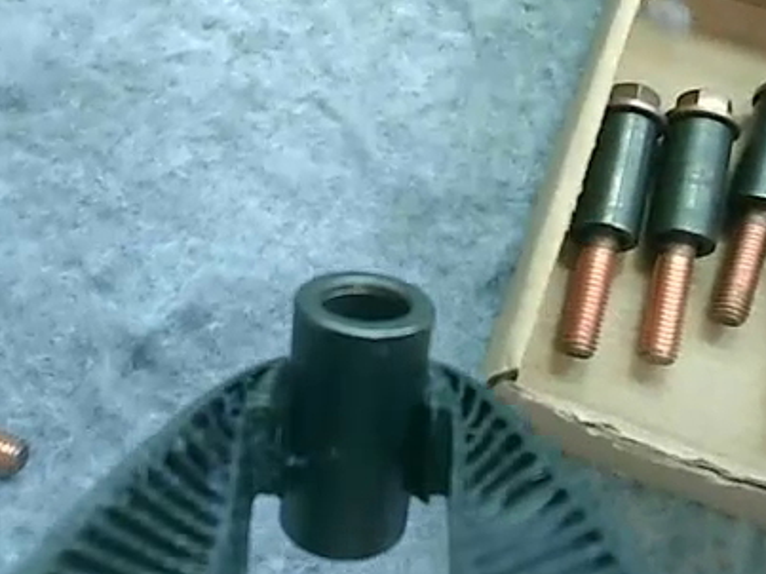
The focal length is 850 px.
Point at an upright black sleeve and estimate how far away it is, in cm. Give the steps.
Pixel: (362, 358)
Edge pixels: (339, 559), (364, 272)
Span in pixels = √((364 - 339)² + (559 - 272)²) = 288 px
Physical span ≈ 4.1 cm
Depth = focal length × physical span / span in pixels = 850 × 4.1 / 288 = 12.1 cm
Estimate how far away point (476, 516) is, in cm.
9.6
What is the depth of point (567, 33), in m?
0.256
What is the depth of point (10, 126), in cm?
23.3
